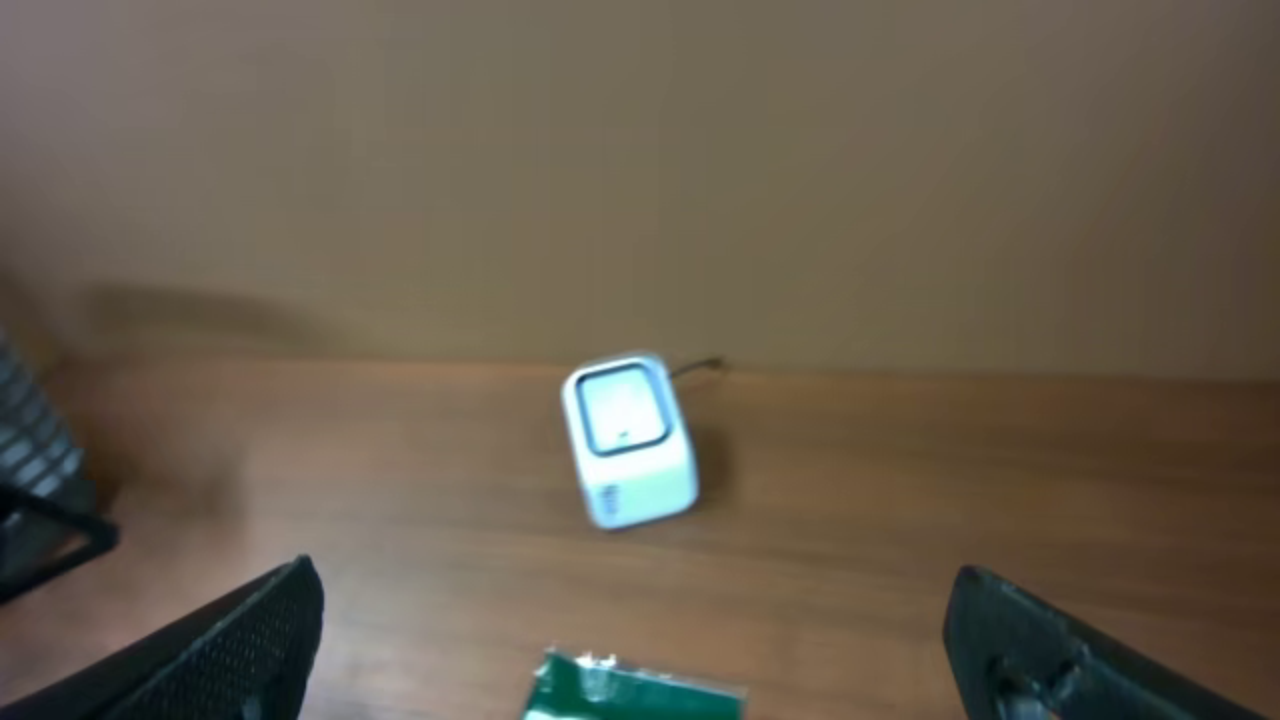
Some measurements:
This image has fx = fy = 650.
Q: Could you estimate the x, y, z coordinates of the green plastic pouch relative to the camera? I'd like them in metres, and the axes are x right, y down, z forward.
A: (-0.030, 0.223, 0.436)
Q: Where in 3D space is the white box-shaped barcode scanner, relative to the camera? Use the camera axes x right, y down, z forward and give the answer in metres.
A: (-0.004, 0.064, 0.530)
